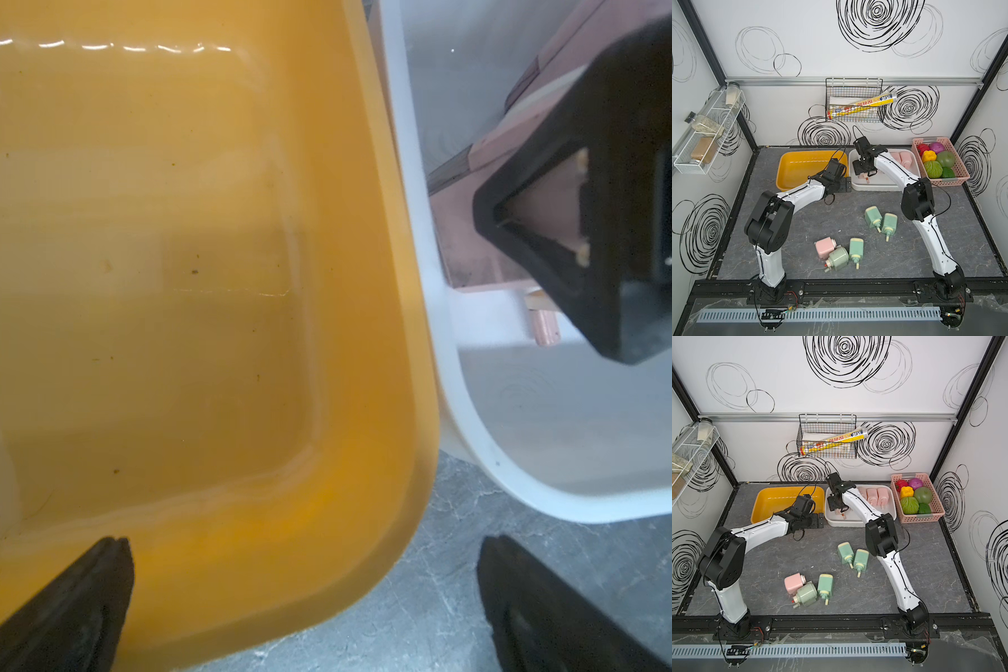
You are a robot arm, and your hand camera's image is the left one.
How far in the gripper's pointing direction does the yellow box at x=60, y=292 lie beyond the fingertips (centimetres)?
9.3
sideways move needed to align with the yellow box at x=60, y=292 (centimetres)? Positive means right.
-10.5
